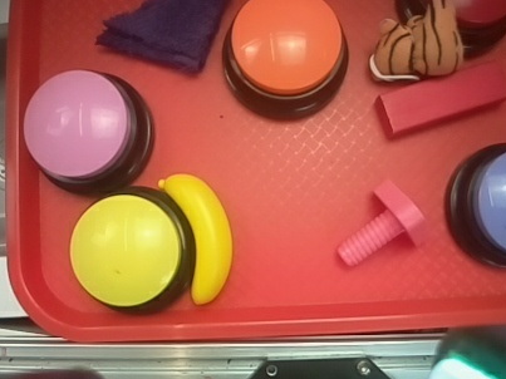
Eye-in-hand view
The pink button at x=78, y=112 is approximately 6.8 centimeters in width.
The actual distance between the small pink toy bolt at x=402, y=216 and the pink button at x=78, y=112 is close to 21.3 centimeters.
